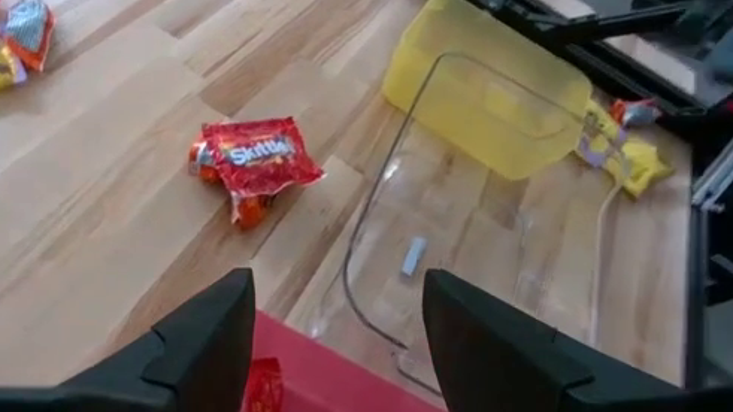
Query: narrower than 10 centimeters, the top red packet at (259, 151)?
Result: Yep
Query: How far is the top red packet at (259, 151) from where the picture was taken (centimeters)? A rough figure will do.
Result: 37 centimeters
